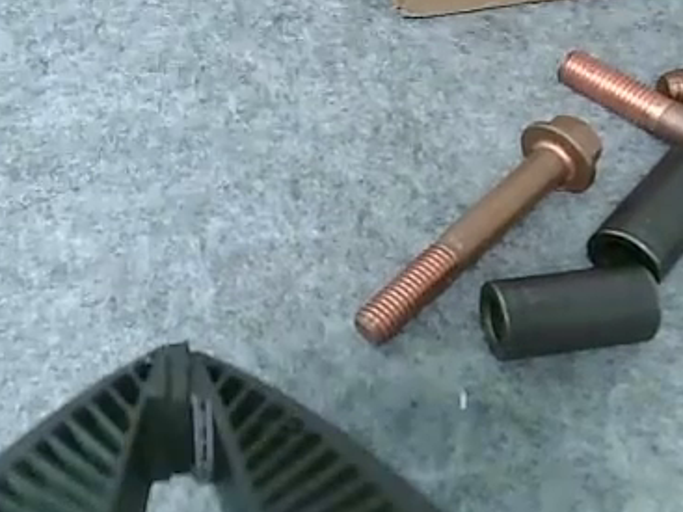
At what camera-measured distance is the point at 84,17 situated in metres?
0.242

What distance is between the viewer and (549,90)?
0.775 feet

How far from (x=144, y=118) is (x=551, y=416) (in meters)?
0.127

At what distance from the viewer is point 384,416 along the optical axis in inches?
7.40

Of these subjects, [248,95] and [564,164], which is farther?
[248,95]

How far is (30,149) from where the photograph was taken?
0.217 meters

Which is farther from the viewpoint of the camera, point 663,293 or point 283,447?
point 663,293

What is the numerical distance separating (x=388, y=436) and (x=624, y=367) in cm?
5.6

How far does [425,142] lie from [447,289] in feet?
0.144

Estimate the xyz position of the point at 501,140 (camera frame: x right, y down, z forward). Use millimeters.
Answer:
(42, -30, 227)

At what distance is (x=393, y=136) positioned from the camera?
0.226 meters

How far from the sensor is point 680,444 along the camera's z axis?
7.46 inches

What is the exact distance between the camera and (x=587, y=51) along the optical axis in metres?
0.244

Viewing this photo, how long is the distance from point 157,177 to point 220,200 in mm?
18

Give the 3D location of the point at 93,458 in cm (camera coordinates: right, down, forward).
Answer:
(-3.1, 2.5, 10.2)

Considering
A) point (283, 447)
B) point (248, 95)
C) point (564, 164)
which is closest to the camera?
point (283, 447)

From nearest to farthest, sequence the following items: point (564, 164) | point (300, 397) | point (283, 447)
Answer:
point (283, 447), point (300, 397), point (564, 164)

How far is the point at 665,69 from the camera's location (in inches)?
9.53

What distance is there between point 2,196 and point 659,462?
16.6 centimetres

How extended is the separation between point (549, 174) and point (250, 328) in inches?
3.18

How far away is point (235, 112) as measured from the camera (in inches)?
8.95

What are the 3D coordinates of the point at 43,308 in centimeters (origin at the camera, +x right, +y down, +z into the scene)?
(-7.1, 1.3, 19.5)
